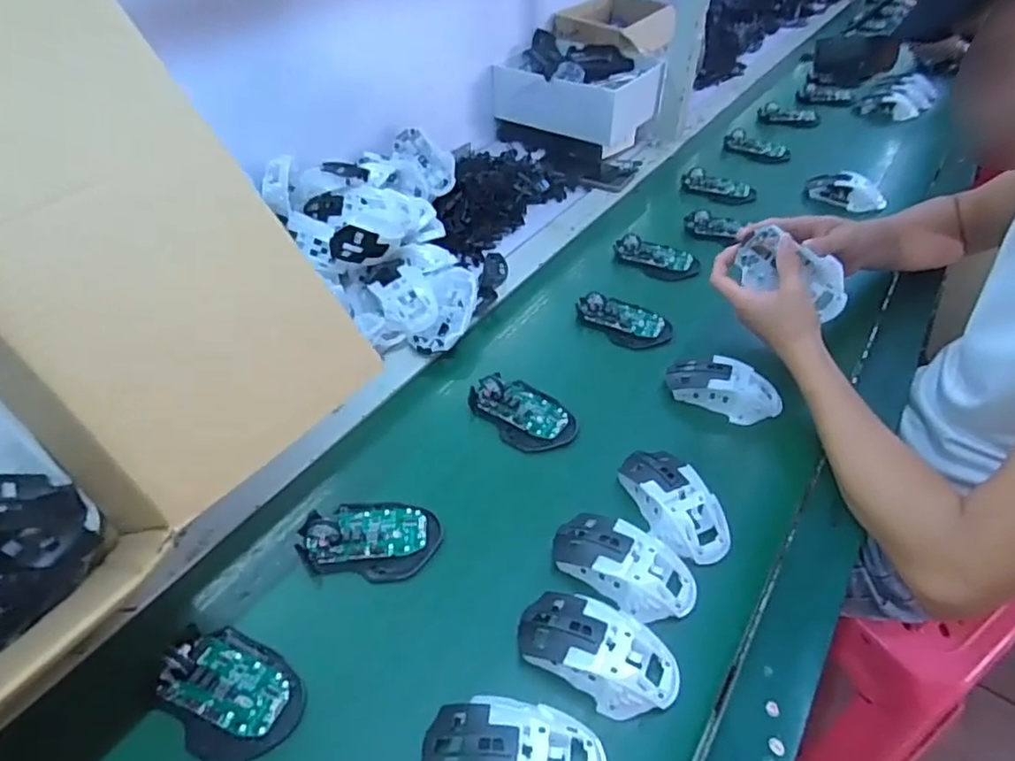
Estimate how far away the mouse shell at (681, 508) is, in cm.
55.4
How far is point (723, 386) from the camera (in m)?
0.641
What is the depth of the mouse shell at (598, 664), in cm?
45.6
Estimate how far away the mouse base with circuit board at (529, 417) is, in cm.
64.8
